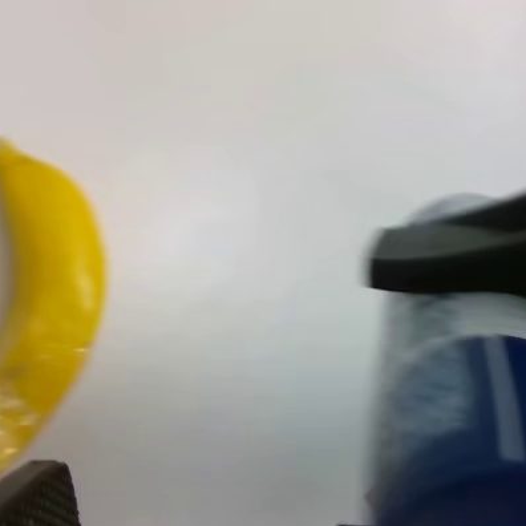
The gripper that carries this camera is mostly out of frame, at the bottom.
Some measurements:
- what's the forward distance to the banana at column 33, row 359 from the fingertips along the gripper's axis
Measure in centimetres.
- 18.9 centimetres.
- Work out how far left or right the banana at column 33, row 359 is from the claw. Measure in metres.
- Left 0.139 metres.
